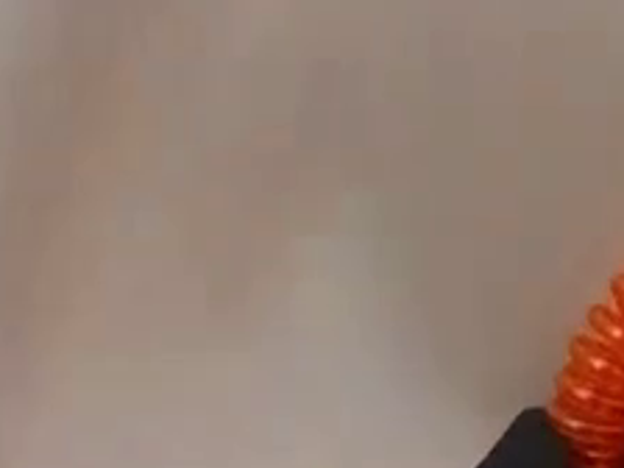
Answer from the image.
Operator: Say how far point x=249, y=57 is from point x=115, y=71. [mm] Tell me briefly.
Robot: Point x=249, y=57 and point x=115, y=71 sit about 15 mm from each other.
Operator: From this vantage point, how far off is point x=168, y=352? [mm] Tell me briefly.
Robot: The depth at point x=168, y=352 is 117 mm.
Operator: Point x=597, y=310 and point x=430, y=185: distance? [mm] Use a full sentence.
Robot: The actual distance between point x=597, y=310 and point x=430, y=185 is close to 24 mm.
